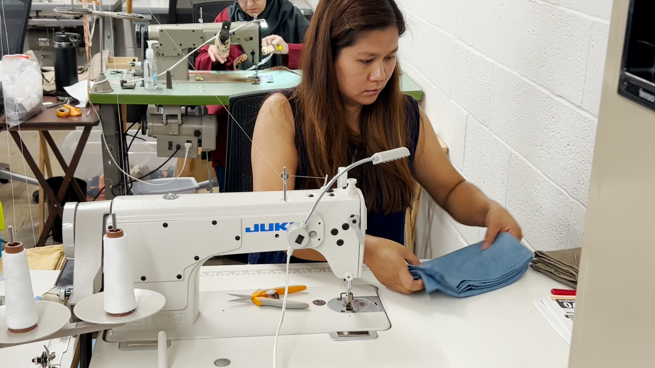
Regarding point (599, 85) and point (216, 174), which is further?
point (216, 174)

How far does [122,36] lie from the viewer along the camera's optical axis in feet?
16.1

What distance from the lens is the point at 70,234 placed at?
1005 mm

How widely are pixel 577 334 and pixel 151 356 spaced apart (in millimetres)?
655

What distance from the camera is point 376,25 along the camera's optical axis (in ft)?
4.75

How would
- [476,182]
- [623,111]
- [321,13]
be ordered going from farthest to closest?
1. [476,182]
2. [321,13]
3. [623,111]

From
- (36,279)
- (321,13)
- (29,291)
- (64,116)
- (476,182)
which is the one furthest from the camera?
(64,116)

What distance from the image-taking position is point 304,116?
1550mm

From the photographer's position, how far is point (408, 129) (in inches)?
65.5

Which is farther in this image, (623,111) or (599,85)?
(599,85)

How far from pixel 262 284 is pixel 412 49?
178 cm

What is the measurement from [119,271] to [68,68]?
7.06ft

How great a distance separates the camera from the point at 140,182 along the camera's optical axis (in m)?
2.94

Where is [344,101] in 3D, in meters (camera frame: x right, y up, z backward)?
(0.04, 0.21, -1.60)

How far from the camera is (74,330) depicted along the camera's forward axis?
954 mm

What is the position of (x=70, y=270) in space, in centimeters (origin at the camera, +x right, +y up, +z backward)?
(-49, -17, -121)

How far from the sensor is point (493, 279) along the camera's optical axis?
1.25 metres

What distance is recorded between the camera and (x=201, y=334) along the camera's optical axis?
1.08m

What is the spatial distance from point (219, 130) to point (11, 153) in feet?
4.62

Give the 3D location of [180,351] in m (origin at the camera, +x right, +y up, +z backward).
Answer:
(-0.24, -0.27, -1.04)

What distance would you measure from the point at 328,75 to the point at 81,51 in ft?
7.51

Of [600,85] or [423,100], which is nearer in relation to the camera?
[600,85]

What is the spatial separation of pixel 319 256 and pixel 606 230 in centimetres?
81
